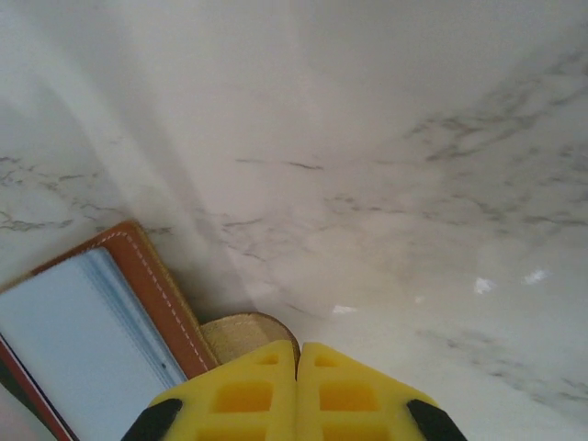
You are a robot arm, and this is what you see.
Depth to pixel (168,164), please.
Options: 275 mm | 111 mm | 70 mm | 174 mm
111 mm
Pixel (282,132) and pixel (464,321): distance?
Options: 74 mm | 46 mm
74 mm
Give me the direct distance from pixel (371,256) to pixel (28,172).
Options: 121 mm | 194 mm
121 mm
